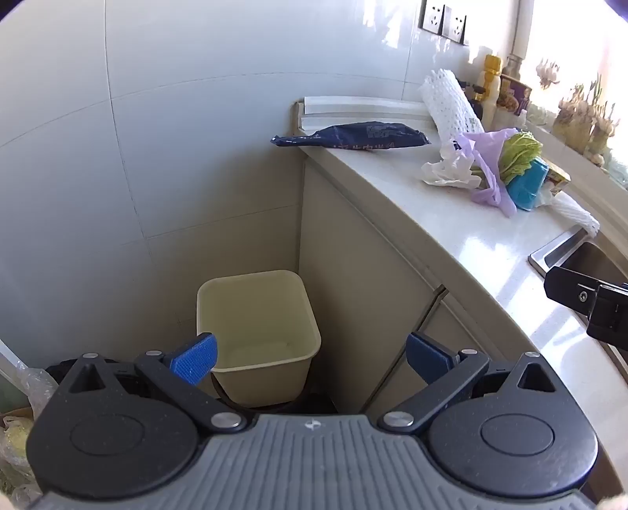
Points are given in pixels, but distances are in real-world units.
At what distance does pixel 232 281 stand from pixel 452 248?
377 millimetres

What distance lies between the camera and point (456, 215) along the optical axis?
0.910 ft

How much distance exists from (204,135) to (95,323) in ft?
1.439

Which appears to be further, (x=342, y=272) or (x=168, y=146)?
(x=342, y=272)

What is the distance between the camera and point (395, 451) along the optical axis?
0.049m

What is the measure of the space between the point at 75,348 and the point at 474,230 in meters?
0.773

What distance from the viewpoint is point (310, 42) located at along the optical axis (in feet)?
1.068

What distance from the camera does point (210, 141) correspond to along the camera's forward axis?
37.4 cm

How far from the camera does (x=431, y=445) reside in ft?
0.160

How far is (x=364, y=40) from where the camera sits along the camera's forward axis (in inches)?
13.79

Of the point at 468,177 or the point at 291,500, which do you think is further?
the point at 468,177

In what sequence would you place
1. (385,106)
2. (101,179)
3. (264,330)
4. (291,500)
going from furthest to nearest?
(264,330)
(385,106)
(101,179)
(291,500)

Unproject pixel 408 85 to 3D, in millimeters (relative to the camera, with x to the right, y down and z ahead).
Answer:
(176, -339, 439)

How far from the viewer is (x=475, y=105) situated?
1.609 feet

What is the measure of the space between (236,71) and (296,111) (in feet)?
0.380

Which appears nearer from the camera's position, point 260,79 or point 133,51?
point 133,51

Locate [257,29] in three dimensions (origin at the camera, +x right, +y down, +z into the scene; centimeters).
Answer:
(-7.5, -32.1, 28.4)

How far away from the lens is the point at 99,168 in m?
0.312

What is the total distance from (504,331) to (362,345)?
0.896ft

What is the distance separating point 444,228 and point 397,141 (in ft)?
0.541

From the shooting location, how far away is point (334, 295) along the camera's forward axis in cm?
49.5

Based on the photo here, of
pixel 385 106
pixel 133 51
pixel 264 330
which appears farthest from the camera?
pixel 264 330

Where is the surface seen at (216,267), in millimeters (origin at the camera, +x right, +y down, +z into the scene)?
(-187, 0, 534)
